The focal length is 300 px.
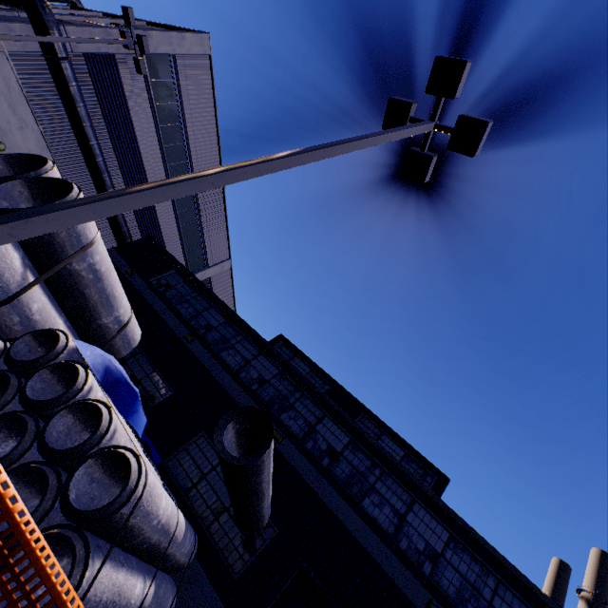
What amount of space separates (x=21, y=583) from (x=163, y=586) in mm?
6471

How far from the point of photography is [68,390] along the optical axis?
5.30 metres

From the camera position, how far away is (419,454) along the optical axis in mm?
13719

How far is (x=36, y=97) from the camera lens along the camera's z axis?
14445 millimetres

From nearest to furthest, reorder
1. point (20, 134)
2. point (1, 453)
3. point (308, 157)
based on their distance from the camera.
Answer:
1. point (308, 157)
2. point (1, 453)
3. point (20, 134)

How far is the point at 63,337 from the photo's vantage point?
6.17 meters

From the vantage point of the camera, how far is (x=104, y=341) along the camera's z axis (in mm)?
9875

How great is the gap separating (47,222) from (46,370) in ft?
13.9

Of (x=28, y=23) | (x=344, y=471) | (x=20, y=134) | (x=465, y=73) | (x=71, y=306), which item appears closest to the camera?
(x=465, y=73)

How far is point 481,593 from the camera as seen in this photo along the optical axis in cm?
831

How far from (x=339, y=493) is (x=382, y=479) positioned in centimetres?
162

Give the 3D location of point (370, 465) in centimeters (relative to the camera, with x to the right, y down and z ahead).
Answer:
(231, 555, 1048)

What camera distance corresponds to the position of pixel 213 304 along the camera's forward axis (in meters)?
15.3

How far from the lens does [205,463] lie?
10086 millimetres

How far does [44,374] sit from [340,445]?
8898 mm

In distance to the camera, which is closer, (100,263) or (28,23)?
(100,263)

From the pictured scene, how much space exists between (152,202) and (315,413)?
10107mm

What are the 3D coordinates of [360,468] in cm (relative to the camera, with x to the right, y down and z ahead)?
(193, 562, 1037)

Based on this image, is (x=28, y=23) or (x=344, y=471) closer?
(x=344, y=471)

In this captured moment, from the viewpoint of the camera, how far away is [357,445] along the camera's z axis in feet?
35.9

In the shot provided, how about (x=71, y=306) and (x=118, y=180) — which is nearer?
(x=71, y=306)

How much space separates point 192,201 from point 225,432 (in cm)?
2147

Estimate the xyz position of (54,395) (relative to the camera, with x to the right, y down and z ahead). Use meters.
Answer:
(-4.90, 1.80, 5.97)
